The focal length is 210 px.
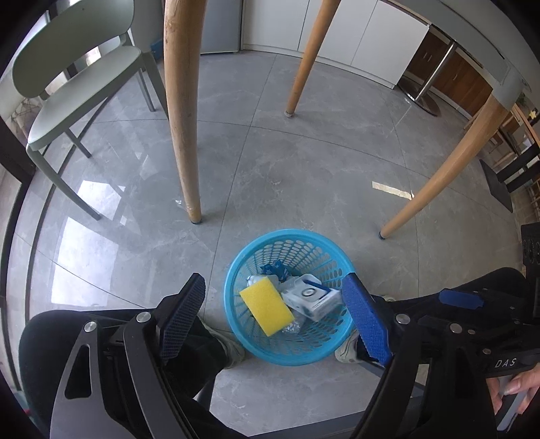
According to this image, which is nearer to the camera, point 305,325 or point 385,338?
point 385,338

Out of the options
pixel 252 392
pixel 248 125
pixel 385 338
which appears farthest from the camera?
pixel 248 125

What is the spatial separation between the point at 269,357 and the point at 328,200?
1.867 ft

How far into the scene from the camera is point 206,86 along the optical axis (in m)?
0.907

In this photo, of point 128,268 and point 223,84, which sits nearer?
point 128,268

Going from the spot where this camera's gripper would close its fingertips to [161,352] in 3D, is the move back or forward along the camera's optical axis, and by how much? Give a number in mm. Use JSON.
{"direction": "back", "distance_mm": 72}

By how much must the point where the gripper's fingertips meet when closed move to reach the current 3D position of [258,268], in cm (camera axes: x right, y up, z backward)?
(-4.0, -9.1, -43.1)

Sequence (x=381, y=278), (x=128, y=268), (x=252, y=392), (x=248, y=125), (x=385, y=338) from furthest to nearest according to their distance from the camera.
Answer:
(x=248, y=125), (x=381, y=278), (x=128, y=268), (x=252, y=392), (x=385, y=338)

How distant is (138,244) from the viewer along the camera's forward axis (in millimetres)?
600

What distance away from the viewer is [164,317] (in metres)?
0.073

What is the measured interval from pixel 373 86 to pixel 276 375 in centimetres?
172.3

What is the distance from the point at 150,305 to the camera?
0.539m

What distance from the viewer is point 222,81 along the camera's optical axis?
0.936 metres

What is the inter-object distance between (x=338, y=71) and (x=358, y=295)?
157.8cm

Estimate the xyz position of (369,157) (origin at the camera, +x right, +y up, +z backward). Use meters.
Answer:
(0.443, 0.300, -0.847)

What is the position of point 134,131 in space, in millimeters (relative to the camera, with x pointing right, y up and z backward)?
(-669, 442, -763)

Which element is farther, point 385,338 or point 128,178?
point 128,178

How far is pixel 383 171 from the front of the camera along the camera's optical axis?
831 mm

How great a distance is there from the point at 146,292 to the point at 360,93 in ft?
4.977

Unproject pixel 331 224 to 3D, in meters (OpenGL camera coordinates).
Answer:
(0.202, -0.006, -0.705)

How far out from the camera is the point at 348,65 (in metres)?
1.100

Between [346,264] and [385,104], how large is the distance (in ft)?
4.098

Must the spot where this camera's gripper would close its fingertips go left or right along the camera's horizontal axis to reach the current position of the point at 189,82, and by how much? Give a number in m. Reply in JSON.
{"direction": "left", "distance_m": 0.109}

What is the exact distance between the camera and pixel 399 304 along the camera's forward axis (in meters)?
0.463

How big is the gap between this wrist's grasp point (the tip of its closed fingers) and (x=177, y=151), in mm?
307

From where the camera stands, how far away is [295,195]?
729 mm

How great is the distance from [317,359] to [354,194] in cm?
61.8
